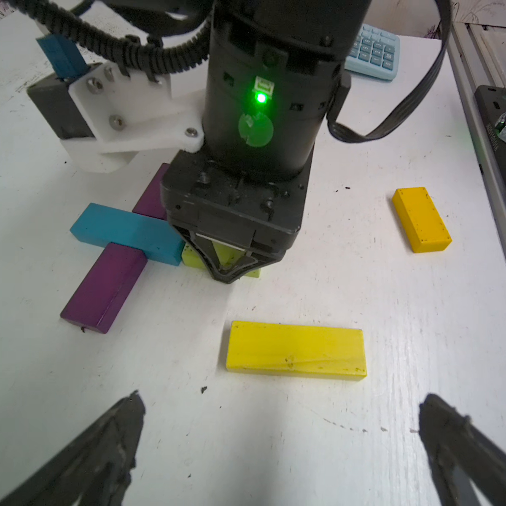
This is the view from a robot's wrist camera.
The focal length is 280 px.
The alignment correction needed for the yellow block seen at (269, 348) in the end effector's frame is 0.7 cm left and 5.0 cm down.
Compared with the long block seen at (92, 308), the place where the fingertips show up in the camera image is lower.
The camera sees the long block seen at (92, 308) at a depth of 19.4 cm.
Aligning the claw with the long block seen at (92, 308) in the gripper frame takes 12.8 cm left and 3.3 cm down.
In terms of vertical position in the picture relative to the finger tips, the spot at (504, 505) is further down.
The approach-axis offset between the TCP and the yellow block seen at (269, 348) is 7.6 cm.
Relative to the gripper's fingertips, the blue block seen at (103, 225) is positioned 14.2 cm left, 0.0 cm up and 15.0 cm forward.
